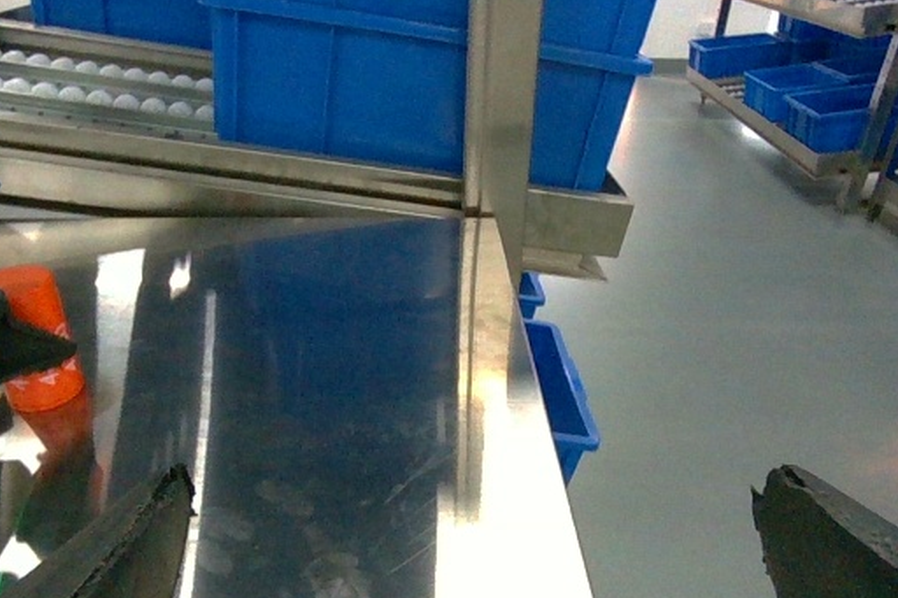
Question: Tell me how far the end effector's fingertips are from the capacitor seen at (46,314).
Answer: Something like 15.7 in.

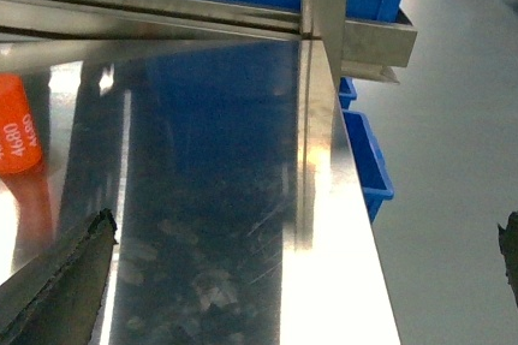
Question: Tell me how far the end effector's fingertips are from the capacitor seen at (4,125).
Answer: Something like 15.8 in.

